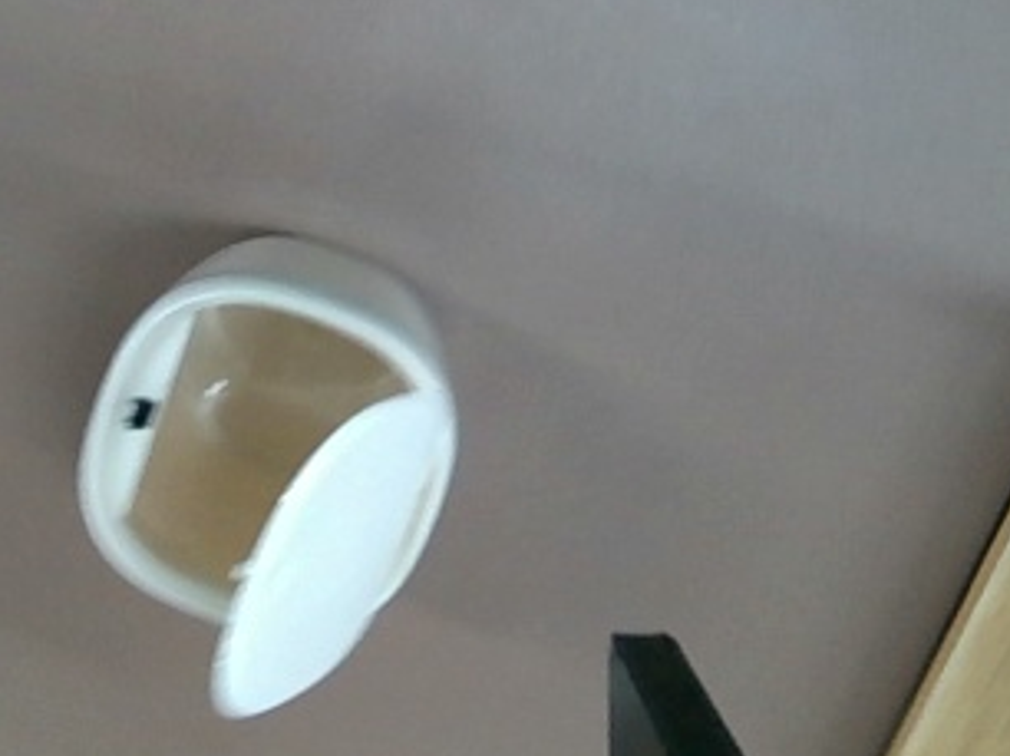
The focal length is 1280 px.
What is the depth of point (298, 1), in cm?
58.0
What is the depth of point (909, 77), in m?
0.56
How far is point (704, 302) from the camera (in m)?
0.58
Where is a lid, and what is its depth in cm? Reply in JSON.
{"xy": [335, 546], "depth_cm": 43.8}
